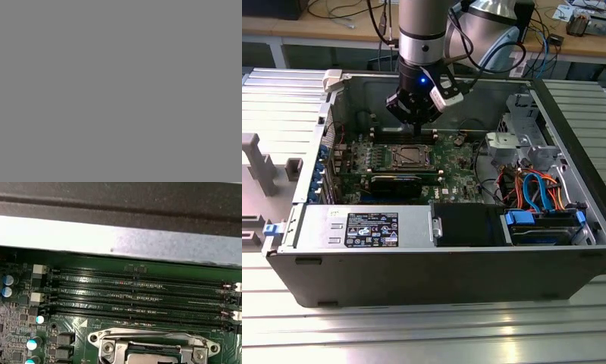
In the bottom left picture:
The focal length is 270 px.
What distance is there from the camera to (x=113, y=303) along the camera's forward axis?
20.9cm

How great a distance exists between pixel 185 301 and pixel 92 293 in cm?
7.2

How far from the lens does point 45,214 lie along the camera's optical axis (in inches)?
2.44

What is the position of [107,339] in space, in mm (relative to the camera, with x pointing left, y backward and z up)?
(10, -206, -50)

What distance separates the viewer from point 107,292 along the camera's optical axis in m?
0.210

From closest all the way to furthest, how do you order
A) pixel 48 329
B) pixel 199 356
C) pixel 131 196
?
1. pixel 131 196
2. pixel 199 356
3. pixel 48 329

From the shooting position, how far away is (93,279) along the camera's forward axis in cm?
21.1

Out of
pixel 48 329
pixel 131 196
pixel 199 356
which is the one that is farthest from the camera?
pixel 48 329

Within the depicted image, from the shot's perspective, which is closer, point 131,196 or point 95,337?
point 131,196

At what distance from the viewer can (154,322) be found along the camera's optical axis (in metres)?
0.205

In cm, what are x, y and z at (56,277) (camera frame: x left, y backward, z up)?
(4.9, -21.2, -0.3)

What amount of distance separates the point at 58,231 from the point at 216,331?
6.81 inches

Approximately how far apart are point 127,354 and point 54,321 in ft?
0.206

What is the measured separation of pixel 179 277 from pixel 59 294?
0.093m

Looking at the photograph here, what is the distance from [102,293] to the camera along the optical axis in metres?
0.210

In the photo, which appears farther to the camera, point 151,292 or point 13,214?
point 151,292

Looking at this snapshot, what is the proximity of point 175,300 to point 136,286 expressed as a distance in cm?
3.2

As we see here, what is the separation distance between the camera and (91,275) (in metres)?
0.211

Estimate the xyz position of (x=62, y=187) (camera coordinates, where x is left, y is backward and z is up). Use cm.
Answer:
(1.3, -6.0, 1.9)

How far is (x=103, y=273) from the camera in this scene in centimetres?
21.0

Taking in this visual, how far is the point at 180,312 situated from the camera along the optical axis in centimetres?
20.2
